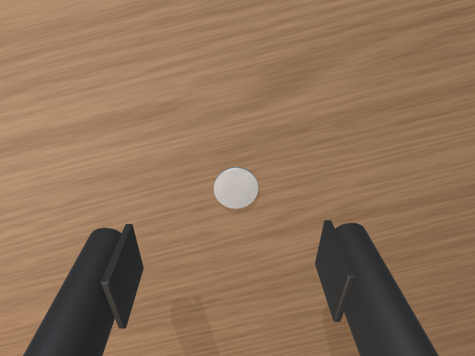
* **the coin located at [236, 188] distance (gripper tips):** 3.3 cm
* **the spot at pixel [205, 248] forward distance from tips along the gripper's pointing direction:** 2.9 cm
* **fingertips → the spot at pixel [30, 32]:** 10.2 cm
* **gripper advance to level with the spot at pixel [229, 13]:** 4.7 cm
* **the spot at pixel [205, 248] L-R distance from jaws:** left 1.2 cm
